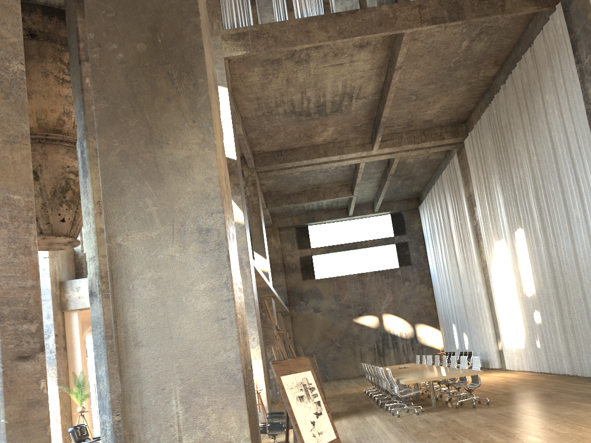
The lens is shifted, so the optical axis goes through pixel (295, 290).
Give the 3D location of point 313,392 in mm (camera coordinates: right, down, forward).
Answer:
(169, 952, 4707)

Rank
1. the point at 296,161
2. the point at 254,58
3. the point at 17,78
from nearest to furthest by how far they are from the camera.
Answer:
1. the point at 17,78
2. the point at 254,58
3. the point at 296,161

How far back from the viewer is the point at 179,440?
4.30 metres

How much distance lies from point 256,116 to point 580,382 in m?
12.1

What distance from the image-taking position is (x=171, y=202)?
456 cm

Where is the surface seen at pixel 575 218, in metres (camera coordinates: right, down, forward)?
(6.72, -1.71, 12.16)

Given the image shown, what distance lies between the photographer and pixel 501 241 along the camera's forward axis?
55.5 feet

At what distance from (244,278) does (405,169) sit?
1461 cm

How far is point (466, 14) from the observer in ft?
39.2

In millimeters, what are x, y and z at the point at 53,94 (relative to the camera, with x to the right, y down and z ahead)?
(-3205, -2591, 6729)

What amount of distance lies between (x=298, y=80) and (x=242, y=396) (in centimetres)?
1244

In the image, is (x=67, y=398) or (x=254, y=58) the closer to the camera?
(x=67, y=398)

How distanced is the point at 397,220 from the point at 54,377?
21.3 metres

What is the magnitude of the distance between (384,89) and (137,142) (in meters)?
12.5

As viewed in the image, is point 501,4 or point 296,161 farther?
point 296,161

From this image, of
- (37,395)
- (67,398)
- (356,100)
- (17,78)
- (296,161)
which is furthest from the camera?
(296,161)

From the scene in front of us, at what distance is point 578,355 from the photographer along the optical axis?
42.4 feet

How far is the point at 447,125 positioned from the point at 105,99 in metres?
16.9

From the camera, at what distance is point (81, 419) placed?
11.7 meters

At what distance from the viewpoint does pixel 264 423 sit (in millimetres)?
8733

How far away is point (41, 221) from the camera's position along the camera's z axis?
23.2ft

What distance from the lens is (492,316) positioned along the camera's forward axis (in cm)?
1928
